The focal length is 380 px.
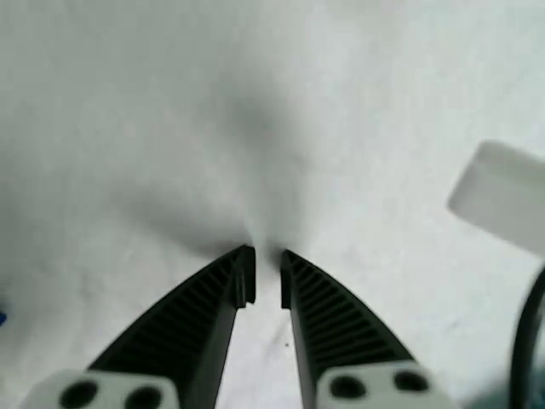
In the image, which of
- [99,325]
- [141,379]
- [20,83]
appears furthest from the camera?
[99,325]

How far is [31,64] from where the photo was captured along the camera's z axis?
0.114 metres

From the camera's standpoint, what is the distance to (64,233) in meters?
0.134

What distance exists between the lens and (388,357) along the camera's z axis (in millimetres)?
83

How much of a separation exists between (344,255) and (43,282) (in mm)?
113

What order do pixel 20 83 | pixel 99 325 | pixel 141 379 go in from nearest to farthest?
pixel 141 379, pixel 20 83, pixel 99 325

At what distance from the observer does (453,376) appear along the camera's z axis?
7.26 inches

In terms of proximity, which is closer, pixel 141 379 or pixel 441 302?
pixel 141 379

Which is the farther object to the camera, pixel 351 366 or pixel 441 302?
pixel 441 302

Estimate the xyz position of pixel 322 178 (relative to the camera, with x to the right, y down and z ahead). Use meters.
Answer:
(0.018, -0.009, 0.140)

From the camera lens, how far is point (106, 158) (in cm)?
12.6

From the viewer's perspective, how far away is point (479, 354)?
0.594 feet

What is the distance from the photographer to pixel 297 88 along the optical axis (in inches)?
5.00

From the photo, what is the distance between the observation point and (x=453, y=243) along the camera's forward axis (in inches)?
6.18

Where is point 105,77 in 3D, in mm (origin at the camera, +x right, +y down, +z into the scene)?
(-51, -38, 117)

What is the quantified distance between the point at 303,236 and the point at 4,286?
109 millimetres

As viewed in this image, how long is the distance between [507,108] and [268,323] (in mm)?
122

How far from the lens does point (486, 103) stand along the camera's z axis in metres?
0.137

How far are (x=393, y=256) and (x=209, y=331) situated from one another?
0.298ft

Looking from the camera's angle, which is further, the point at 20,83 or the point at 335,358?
the point at 20,83

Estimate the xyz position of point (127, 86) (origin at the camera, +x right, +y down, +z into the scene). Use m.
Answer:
(-0.045, -0.036, 0.119)

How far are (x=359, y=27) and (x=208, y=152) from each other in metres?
0.064

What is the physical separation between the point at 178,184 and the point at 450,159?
100 mm
